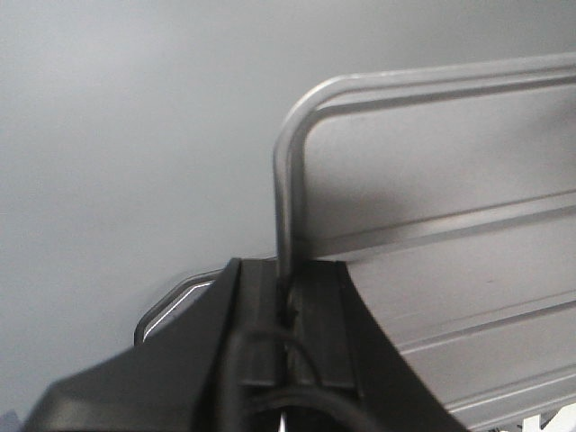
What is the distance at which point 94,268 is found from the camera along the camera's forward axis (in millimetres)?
956

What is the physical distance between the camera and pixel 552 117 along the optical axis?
13.8 centimetres

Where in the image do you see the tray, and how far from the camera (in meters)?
[432,180], 0.129 meters

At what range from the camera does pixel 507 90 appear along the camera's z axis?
5.24 inches

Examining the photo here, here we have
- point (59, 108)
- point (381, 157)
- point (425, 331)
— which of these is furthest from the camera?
point (59, 108)

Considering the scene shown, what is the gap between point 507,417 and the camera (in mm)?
194

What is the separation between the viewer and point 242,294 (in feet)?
0.346

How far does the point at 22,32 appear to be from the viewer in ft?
2.896

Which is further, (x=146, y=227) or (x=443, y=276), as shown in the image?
(x=146, y=227)

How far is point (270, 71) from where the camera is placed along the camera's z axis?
0.972 m

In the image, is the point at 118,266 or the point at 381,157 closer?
the point at 381,157

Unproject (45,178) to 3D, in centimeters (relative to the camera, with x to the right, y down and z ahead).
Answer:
(-49.0, -3.7, 94.1)

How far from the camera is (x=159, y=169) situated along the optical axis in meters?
0.943

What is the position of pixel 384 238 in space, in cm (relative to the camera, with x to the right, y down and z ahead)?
(3.2, 1.3, 13.5)

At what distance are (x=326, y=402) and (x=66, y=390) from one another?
3.8cm

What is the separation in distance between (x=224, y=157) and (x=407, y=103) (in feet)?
2.843

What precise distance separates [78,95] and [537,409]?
0.925 m

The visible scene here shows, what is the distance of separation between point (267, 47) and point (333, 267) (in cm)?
90.8
